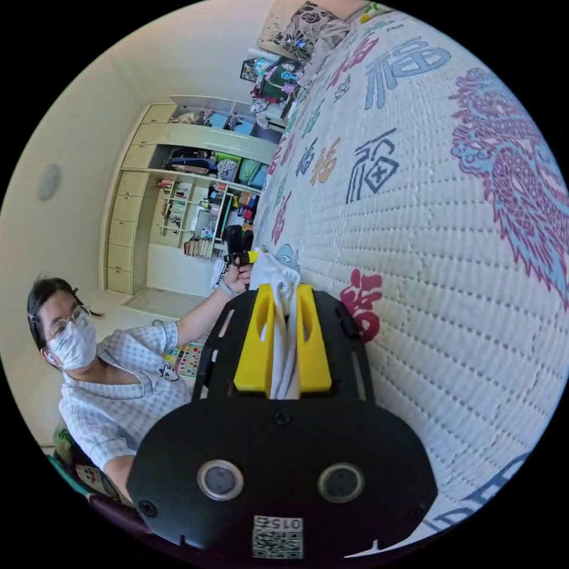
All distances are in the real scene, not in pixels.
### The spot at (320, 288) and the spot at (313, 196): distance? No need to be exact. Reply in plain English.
The real-world distance between the spot at (320, 288) and the spot at (313, 196) is approximately 11 centimetres.

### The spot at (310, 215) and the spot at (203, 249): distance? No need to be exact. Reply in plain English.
The real-world distance between the spot at (310, 215) and the spot at (203, 249) is approximately 228 centimetres.

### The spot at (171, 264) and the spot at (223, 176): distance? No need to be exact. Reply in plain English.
The real-world distance between the spot at (171, 264) and the spot at (223, 176) is approximately 159 centimetres.

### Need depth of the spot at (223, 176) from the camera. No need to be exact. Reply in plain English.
The distance between the lens and the spot at (223, 176) is 181 centimetres.

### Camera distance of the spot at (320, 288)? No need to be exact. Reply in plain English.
The distance from the camera to the spot at (320, 288) is 14 centimetres.

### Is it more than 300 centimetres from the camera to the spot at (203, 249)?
no

